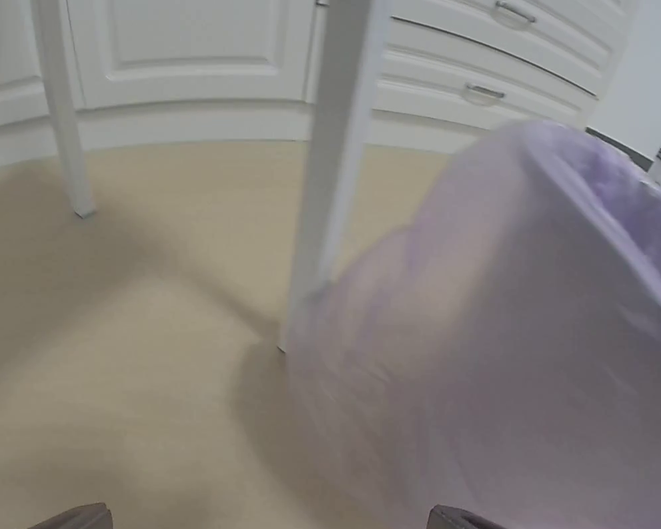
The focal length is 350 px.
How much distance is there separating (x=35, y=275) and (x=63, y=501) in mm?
284

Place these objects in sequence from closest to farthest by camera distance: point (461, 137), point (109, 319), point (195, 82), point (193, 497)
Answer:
point (193, 497) < point (109, 319) < point (195, 82) < point (461, 137)

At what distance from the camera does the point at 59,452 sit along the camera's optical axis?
195 millimetres

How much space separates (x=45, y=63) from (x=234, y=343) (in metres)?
0.386

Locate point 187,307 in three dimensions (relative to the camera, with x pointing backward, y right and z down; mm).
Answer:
(-338, -149, 41)

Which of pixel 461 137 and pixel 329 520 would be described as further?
pixel 461 137

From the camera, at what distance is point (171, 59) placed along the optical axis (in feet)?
1.743

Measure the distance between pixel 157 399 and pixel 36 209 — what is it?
0.410 m

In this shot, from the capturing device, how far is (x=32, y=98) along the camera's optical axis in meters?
0.461

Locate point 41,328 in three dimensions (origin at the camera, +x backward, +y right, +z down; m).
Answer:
(-0.277, -0.299, 0.054)

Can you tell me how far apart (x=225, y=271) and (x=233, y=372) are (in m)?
0.138

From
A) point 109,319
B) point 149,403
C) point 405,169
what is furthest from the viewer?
point 405,169

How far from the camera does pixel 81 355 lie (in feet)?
0.873

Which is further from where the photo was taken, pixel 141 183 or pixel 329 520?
pixel 141 183

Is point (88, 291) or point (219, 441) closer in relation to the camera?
point (219, 441)

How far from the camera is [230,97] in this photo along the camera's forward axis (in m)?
0.613

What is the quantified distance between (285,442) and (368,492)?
7.8cm

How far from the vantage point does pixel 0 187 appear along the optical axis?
0.456 m

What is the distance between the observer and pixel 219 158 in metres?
0.611

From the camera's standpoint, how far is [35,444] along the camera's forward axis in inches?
7.58

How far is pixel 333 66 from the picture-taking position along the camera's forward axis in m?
0.170

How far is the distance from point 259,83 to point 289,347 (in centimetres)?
52.2

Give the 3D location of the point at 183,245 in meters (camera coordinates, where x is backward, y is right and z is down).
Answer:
(-0.413, -0.182, -0.028)
